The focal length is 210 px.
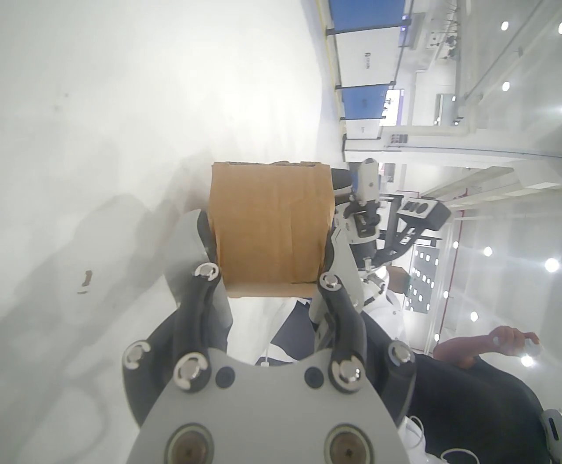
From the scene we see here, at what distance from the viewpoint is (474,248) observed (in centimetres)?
569.1

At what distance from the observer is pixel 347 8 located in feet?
8.19

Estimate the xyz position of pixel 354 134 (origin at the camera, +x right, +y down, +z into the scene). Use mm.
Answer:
(2139, -2538, 5461)

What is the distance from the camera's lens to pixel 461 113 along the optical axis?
15.503 ft

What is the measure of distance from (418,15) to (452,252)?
6.25m

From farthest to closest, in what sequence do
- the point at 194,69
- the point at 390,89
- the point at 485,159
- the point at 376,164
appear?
the point at 485,159 → the point at 390,89 → the point at 376,164 → the point at 194,69

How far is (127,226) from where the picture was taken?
0.12 m

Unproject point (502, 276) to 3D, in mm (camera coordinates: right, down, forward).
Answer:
(5529, 1079, 4664)

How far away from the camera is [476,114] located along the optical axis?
4.48 meters

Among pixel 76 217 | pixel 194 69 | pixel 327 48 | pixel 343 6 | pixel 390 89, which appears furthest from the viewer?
pixel 390 89

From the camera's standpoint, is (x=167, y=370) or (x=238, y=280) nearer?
(x=167, y=370)

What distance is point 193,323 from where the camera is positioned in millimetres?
73

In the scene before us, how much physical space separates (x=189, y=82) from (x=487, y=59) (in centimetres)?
682.0

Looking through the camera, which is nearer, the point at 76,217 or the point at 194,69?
the point at 76,217

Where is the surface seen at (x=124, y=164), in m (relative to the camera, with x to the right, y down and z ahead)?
(-0.080, -0.036, 0.110)

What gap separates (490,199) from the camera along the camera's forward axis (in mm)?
5231

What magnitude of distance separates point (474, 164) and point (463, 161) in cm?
27.7

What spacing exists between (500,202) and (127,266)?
7936 mm

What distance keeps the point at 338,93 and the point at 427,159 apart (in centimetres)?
287.0

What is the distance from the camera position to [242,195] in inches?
4.74

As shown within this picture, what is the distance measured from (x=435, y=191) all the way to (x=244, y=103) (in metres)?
8.11

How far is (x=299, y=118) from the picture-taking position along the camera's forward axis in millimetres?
397

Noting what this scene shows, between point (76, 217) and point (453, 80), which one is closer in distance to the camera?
point (76, 217)
